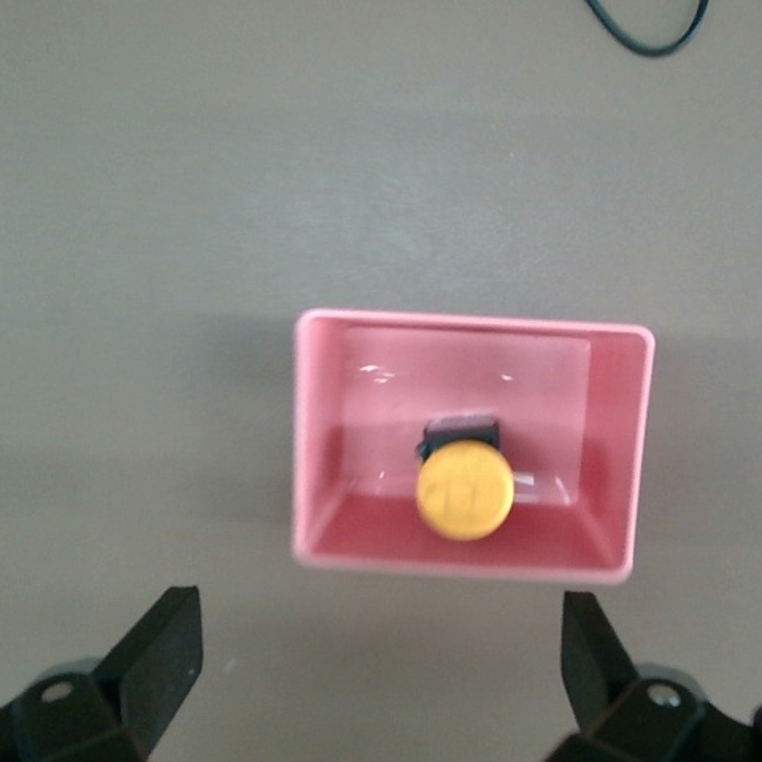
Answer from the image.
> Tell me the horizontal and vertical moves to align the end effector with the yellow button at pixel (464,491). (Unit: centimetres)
Right 2.6 centimetres, up 0.7 centimetres
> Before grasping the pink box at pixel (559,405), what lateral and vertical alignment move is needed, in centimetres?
Right 8.1 centimetres, up 3.0 centimetres
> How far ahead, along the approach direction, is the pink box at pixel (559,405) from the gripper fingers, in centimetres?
16.0 centimetres
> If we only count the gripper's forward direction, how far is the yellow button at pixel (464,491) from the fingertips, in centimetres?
8.2 centimetres
